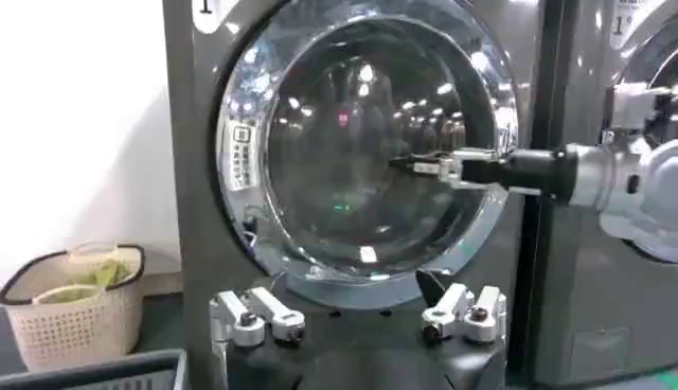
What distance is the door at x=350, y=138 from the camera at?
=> Estimated at 59.3 cm.
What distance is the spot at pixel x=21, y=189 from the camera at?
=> Estimated at 114.1 cm.
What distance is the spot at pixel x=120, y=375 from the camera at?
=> Estimated at 54.9 cm.
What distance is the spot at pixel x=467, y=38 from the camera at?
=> Estimated at 56.5 cm.
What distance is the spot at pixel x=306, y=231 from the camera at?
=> Estimated at 58.6 cm.
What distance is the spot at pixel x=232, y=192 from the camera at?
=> Estimated at 52.3 cm.
